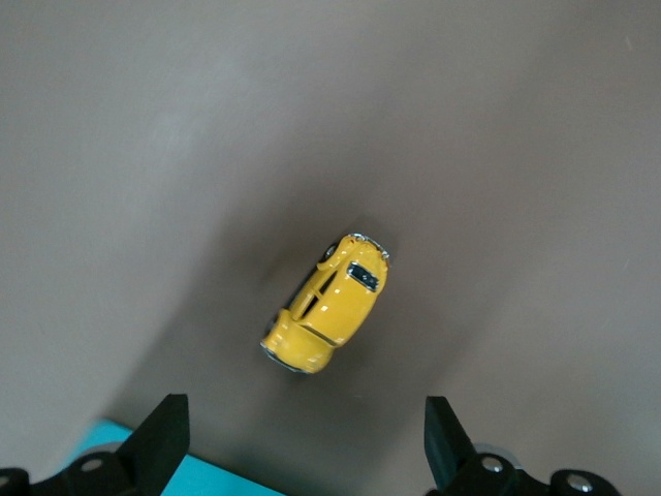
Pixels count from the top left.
What's the horizontal offset of the small yellow car from the tool tip in this view? No need to be exact. 10 mm to the right
